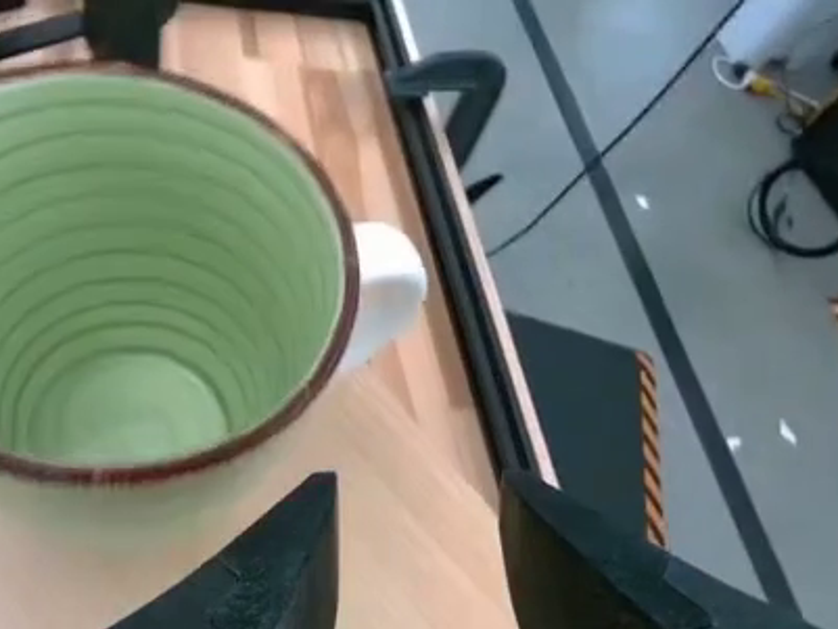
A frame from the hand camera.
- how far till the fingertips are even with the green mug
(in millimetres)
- 66 millimetres
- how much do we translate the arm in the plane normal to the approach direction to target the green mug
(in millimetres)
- 90 millimetres to the left / 16 millimetres up
